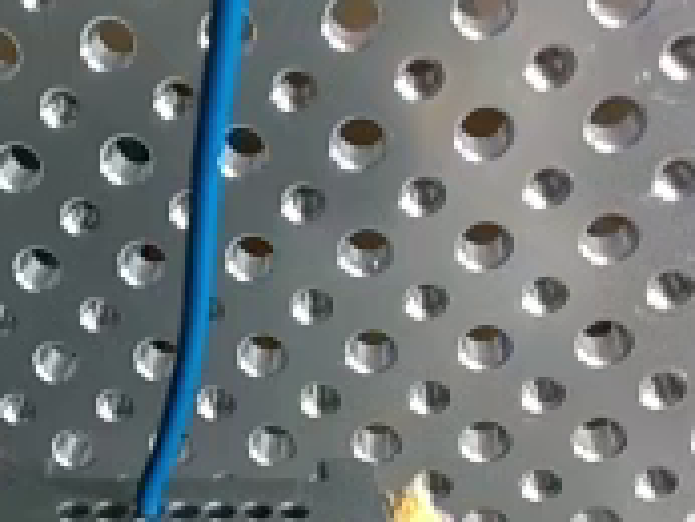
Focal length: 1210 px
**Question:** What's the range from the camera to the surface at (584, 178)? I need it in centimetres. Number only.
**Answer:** 20.9

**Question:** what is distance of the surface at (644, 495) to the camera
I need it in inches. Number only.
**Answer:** 9.3

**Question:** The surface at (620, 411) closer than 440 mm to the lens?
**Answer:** yes

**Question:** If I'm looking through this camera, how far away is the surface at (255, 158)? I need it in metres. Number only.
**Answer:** 0.215

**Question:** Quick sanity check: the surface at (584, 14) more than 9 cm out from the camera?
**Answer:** yes

